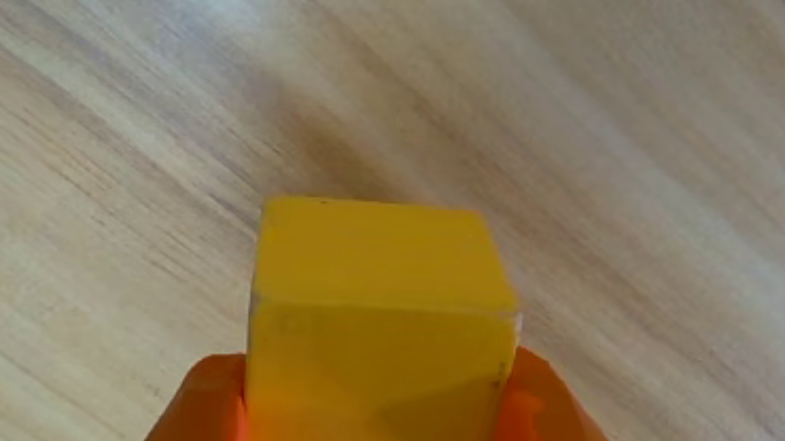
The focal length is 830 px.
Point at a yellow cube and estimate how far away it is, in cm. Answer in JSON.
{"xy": [382, 316], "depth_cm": 11.8}
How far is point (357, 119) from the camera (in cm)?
16.2
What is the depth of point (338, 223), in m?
0.137
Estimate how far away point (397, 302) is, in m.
0.118
